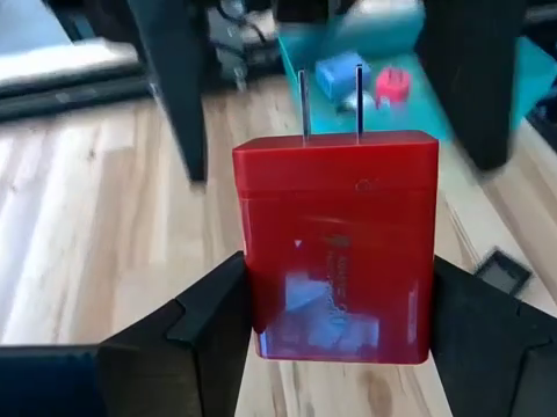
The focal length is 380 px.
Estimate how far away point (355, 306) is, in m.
0.09
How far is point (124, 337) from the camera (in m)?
0.06
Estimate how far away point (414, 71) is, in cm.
49.0
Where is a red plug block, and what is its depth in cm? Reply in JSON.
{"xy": [339, 246], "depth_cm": 8.6}
